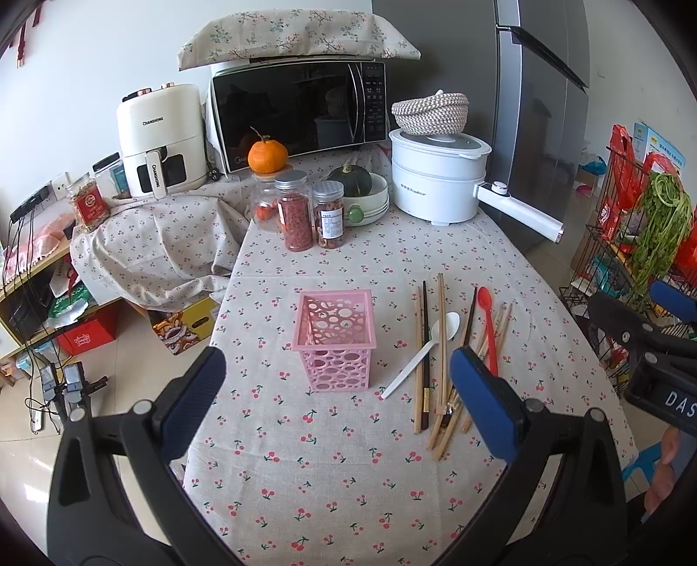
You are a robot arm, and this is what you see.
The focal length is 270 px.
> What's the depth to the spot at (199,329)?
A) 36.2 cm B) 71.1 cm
B) 71.1 cm
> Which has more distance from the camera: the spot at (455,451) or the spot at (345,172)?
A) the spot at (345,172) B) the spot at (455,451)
A) the spot at (345,172)
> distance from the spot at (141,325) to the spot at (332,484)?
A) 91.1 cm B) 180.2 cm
A) 91.1 cm
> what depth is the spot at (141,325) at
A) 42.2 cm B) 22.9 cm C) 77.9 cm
C) 77.9 cm
